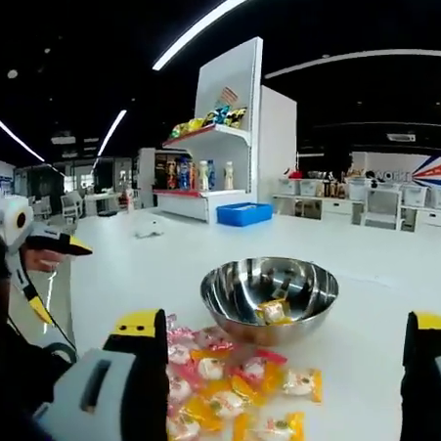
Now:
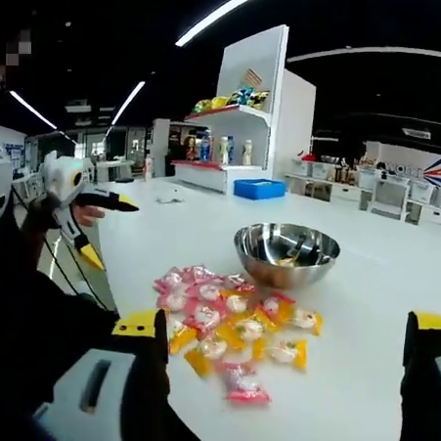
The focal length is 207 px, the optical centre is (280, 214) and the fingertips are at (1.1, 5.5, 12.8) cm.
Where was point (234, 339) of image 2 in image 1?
[208, 418]
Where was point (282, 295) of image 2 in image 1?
[267, 353]
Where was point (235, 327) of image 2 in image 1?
[208, 402]
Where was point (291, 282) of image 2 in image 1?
[279, 338]
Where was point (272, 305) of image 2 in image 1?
[255, 369]
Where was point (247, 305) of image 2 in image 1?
[224, 370]
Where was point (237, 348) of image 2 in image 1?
[213, 430]
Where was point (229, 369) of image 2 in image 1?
out of view
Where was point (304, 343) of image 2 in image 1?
[300, 418]
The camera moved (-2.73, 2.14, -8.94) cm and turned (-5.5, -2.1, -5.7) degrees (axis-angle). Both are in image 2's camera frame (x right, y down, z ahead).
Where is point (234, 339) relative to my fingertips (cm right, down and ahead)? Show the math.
Same point in image 1: (208, 418)
Lens distortion: too large to triangulate
Depth by eye ≈ 23.3 cm
Right of the camera ≈ -6.1 cm
Down from the camera ≈ 16.6 cm
Offset = (right, down, depth) − fingertips = (-6.1, 16.6, 23.3) − (1.1, 5.5, 12.8) = (-7.2, 11.1, 10.5) cm
If I closed now, would that point be between the fingertips? no
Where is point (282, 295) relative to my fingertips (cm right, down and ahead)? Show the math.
Same point in image 1: (267, 353)
Lens distortion: too large to triangulate
Depth by eye ≈ 35.1 cm
Right of the camera ≈ 0.4 cm
Down from the camera ≈ 14.6 cm
Offset = (right, down, depth) − fingertips = (0.4, 14.6, 35.1) − (1.1, 5.5, 12.8) = (-0.7, 9.1, 22.3) cm
If I closed now, would that point be between the fingertips? no
